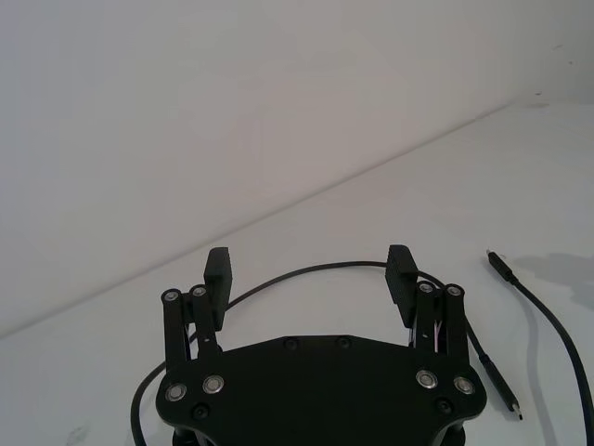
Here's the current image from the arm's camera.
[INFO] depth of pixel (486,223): 40.1 cm
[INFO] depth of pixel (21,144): 32.9 cm
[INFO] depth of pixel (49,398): 30.8 cm
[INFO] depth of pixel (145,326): 36.9 cm
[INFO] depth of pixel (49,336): 37.7 cm
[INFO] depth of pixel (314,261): 39.2 cm
